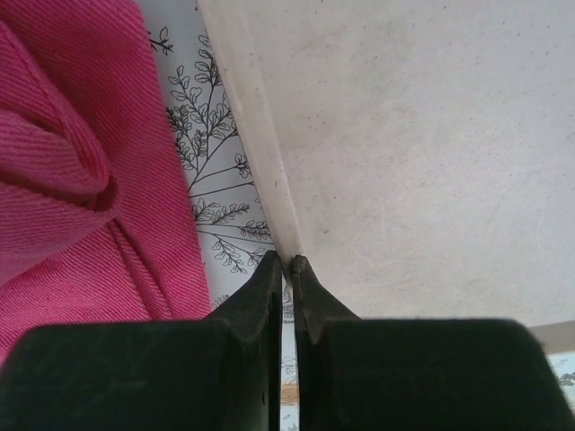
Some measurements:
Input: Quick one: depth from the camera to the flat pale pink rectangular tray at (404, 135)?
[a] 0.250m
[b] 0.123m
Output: b
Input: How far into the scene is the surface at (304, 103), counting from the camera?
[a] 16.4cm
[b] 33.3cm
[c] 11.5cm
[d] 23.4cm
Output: c
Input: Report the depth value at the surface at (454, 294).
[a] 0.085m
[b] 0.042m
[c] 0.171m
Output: c
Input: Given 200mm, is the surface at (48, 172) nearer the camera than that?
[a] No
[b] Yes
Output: b
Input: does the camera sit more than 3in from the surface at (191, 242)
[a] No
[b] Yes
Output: b
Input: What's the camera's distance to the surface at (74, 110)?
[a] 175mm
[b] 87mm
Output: b
